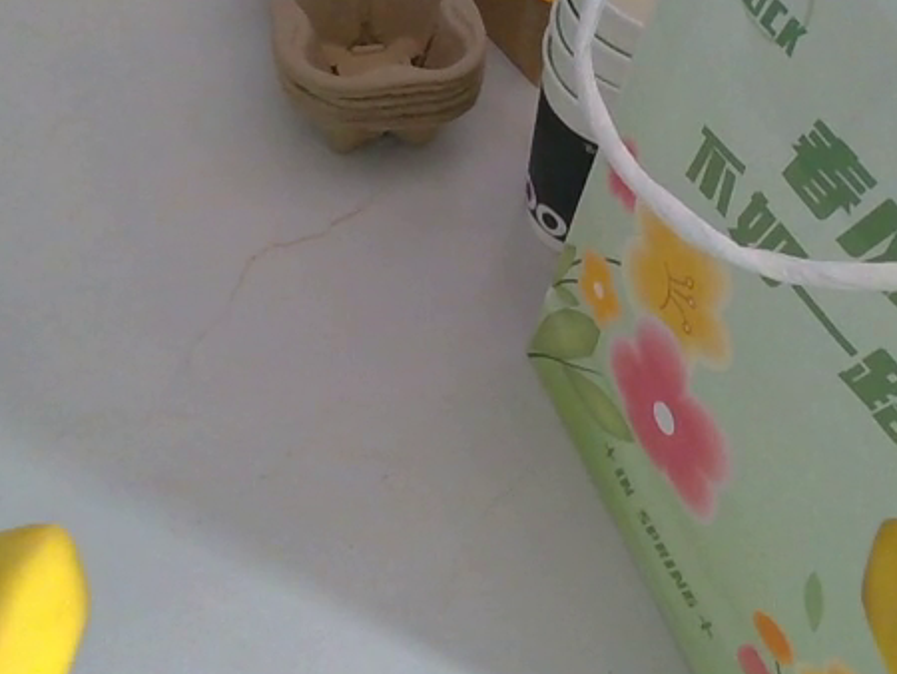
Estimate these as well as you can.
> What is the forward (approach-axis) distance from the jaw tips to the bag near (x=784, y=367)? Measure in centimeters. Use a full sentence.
Counting only the direction the gripper points, the bag near (x=784, y=367) is ahead of the jaw tips by 10.2cm.
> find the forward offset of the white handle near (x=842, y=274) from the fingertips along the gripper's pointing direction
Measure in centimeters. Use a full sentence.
Only counting the approach direction, the white handle near (x=842, y=274) is forward of the fingertip plane by 5.9cm.
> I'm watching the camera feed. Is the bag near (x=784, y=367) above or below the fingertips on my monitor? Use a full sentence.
In the shot, the bag near (x=784, y=367) is above the fingertips.
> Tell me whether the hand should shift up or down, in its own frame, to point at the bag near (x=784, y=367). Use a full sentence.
In the end effector's frame, pointing straight at the bag near (x=784, y=367) requires the gripper to move down.
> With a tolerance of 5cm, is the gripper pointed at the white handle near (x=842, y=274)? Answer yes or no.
No
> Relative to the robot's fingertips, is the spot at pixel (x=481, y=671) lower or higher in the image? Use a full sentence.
The spot at pixel (x=481, y=671) is lower in the image.
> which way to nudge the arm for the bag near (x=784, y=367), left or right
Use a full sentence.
To reach the bag near (x=784, y=367), the hand has to go right.
